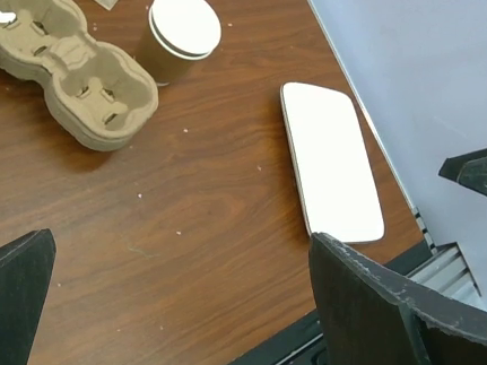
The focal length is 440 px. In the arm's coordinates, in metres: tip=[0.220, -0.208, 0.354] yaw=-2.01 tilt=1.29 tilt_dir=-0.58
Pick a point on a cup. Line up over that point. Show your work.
Cup: at (182, 34)
Where the gripper would land: (34, 323)
Offset right in the picture ~ 0.102 m
Offset up in the picture ~ 0.311 m
Picture right, in the arm's axes = (cos(yaw), sin(yaw)) = (cos(-2.01), sin(-2.01)) = (-0.425, -0.905)
Picture up, in the arm's axes = (-sin(yaw), cos(yaw)) = (0.905, -0.425)
Move = offset right * picture right + offset up * picture up = 0.102 * (-0.425, -0.905) + 0.311 * (0.905, -0.425) = (0.238, -0.224) m
Goal = tip + move = (0.220, -0.208) + (0.238, -0.224) = (0.458, -0.432) m
Length of the move = sqrt(0.238**2 + (-0.224)**2) = 0.327 m
Lined up before the move (within 0.02 m)? 0.327 >= 0.02, so no
